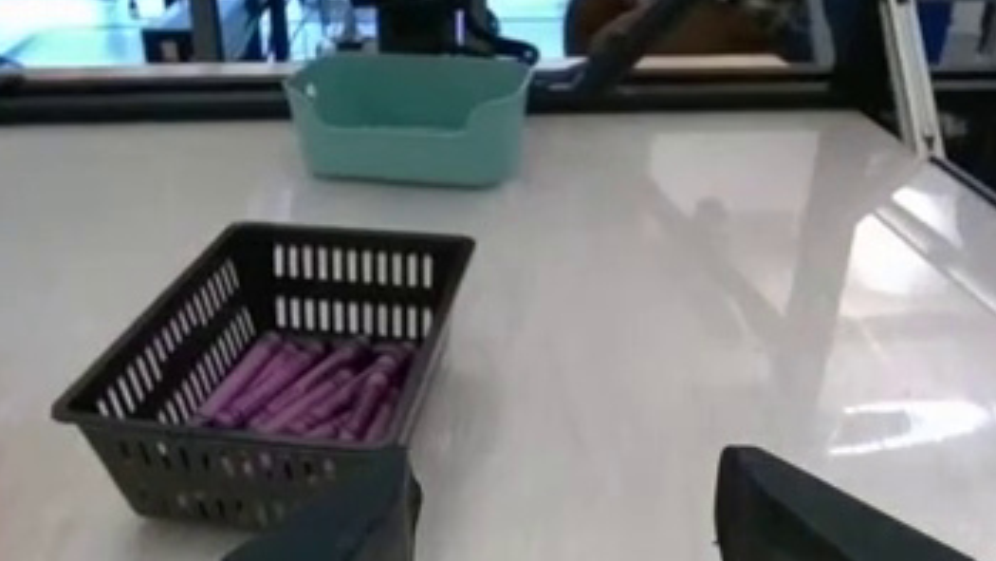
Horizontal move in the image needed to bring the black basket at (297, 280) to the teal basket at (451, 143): right.
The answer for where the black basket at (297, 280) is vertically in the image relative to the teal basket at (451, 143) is down.
